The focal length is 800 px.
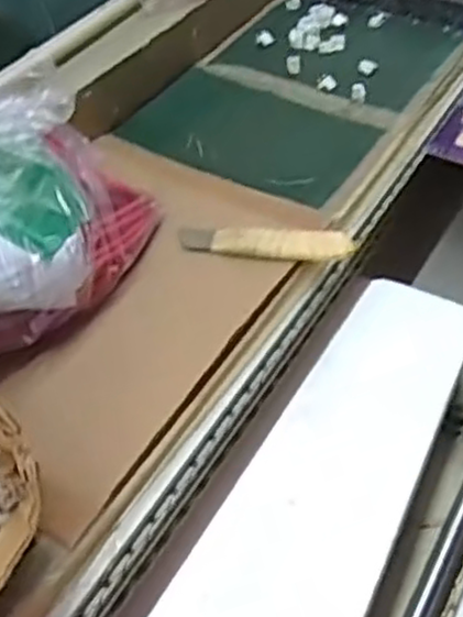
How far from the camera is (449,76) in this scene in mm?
681

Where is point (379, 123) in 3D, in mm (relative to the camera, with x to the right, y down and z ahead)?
(114, -141, 619)

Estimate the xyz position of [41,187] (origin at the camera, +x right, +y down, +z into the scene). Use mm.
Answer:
(-101, -64, 436)

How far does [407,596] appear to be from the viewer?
1.468 ft

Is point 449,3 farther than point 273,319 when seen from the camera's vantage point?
Yes

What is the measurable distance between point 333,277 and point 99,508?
0.223 m

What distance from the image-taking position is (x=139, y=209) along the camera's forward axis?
0.496m

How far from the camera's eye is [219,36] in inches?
27.70

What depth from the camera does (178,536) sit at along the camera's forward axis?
41.9 cm

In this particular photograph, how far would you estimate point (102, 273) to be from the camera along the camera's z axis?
46.5 centimetres

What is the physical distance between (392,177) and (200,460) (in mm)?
279

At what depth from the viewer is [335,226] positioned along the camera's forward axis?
534 millimetres

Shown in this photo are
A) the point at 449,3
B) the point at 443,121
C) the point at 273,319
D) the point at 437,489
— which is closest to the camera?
the point at 273,319

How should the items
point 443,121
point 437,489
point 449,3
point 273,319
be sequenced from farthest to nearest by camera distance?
point 449,3
point 443,121
point 437,489
point 273,319

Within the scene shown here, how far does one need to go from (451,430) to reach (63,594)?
0.314m

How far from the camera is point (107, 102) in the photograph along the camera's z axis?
587 mm

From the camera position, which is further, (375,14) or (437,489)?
(375,14)

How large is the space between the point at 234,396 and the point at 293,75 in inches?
13.37

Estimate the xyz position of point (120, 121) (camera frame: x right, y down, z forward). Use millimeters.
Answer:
(-81, -137, 604)

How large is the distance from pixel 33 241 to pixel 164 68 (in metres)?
0.277

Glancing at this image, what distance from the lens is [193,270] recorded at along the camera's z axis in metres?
0.496

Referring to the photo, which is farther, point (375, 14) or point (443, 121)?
point (375, 14)

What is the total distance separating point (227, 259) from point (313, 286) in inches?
2.23
